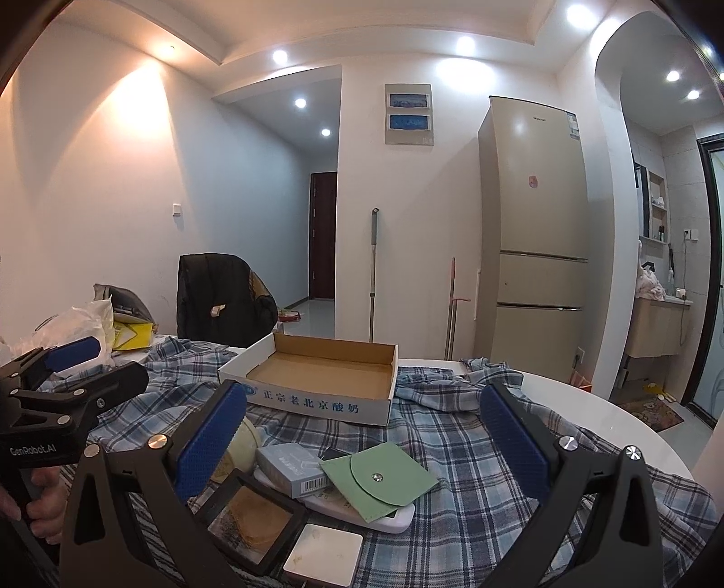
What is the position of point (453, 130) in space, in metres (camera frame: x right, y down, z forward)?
(0.609, -1.133, 1.510)

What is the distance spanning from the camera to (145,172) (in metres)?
1.340

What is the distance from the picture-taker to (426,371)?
47.9 cm

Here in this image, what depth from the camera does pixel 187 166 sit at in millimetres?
1762

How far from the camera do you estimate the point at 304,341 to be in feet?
1.659

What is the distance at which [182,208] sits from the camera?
71.16 inches

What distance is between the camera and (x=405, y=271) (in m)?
1.746

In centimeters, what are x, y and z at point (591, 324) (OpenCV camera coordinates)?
(141.3, 13.6, 127.1)

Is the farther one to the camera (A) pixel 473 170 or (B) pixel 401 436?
(A) pixel 473 170

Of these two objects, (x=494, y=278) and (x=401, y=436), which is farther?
(x=494, y=278)

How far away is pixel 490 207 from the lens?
1.336m

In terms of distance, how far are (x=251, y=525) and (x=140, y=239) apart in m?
2.013

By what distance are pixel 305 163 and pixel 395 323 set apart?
3.570m

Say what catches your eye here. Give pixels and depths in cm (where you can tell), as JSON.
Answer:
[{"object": "round white table", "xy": [588, 416]}, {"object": "black-framed display case", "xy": [249, 516], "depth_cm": 15.7}, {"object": "white square tile", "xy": [324, 554]}, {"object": "open cardboard box", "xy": [317, 398], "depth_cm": 31.9}, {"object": "grey carton", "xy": [294, 466], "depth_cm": 19.9}, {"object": "green snap pouch", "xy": [378, 477], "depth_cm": 20.2}]

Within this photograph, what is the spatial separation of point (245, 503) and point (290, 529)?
47 millimetres

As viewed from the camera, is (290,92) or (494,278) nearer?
(494,278)

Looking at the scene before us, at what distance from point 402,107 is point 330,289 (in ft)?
11.093

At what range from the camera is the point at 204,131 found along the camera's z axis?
1835mm
